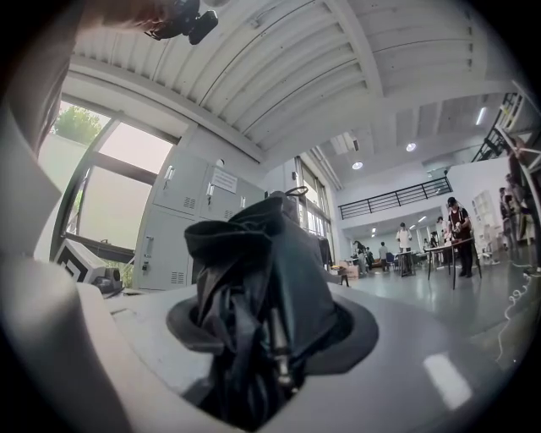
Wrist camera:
The spot at (x=190, y=274) and the spot at (x=354, y=112): how much farther off is the second one? Round it. From the viewpoint, the spot at (x=354, y=112) is farther than the spot at (x=190, y=274) by approximately 0.5m.
does the spot at (x=193, y=115) sit closer to the lens than the spot at (x=258, y=158) does Yes
What's farther from the viewpoint: the spot at (x=236, y=109) or the spot at (x=341, y=139)? Given the spot at (x=236, y=109) and the spot at (x=341, y=139), the farther one from the lens is the spot at (x=341, y=139).
Range to the spot at (x=355, y=141)? Round it. The z-distance from the camera to the spot at (x=355, y=141) is 3.6m.
Give an estimate of the distance between the spot at (x=193, y=115) and the spot at (x=258, y=158). Round it. Taking depth into account, the spot at (x=193, y=115) and the spot at (x=258, y=158) are 1.1m apart.
